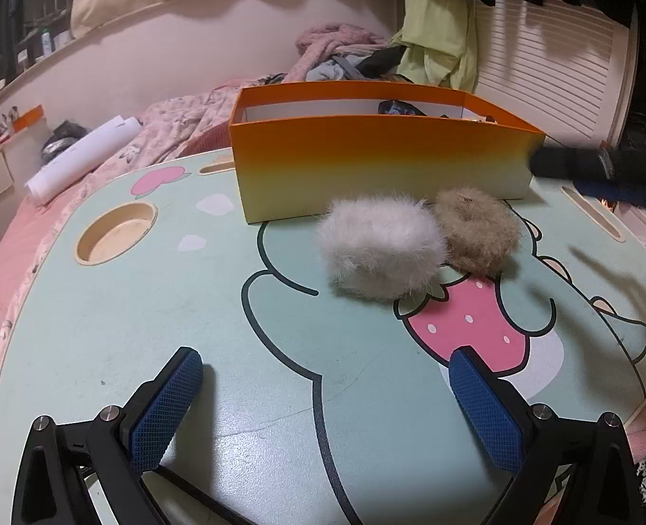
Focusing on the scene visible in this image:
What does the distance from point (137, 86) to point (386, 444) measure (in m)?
1.505

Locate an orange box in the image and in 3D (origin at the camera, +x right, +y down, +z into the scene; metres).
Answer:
(374,148), at (0.030, -0.068, 0.162)

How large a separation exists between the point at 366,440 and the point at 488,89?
1.146m

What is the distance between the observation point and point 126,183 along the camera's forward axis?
0.815 feet

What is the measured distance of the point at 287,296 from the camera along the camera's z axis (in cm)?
14.1

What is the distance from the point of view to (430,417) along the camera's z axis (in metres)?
0.095

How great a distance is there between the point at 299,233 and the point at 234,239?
0.131 feet

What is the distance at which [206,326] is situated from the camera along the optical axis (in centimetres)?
12.6

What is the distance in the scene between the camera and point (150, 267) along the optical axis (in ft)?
0.511

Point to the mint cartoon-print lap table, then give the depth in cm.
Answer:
(113, 337), 11.8 cm

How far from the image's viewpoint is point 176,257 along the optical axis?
162 millimetres

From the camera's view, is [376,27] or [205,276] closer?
[205,276]

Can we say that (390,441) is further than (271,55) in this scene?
No

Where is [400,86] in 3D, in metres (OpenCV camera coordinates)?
(0.079, -0.179, 0.251)

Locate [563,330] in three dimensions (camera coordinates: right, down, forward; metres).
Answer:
(0.133, 0.037, 0.118)

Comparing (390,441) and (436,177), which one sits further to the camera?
(436,177)

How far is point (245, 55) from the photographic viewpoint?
1.048 m

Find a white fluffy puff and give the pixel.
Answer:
(381, 251)

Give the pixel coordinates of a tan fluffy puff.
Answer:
[476, 235]

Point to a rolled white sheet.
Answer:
[79,156]

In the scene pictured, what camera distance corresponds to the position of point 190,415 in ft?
0.311

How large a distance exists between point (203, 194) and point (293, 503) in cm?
21.4
